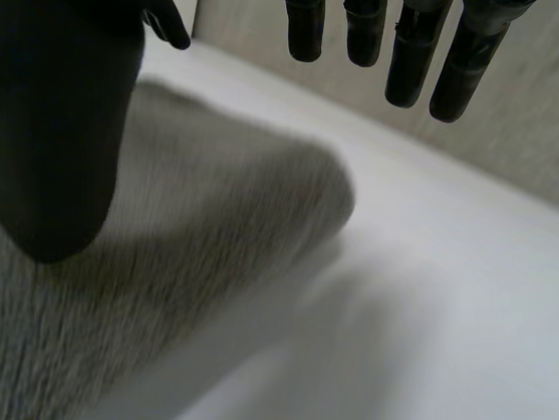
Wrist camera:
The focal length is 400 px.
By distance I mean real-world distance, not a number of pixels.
**Find the distance between the point at (328, 80) and the point at (439, 123). Roughly is fine.**
22 cm

**Give me the depth of the point at (211, 44). Roughly is fine.**
88 cm

**distance camera the point at (552, 192)
Roughly is fine.**
53 cm

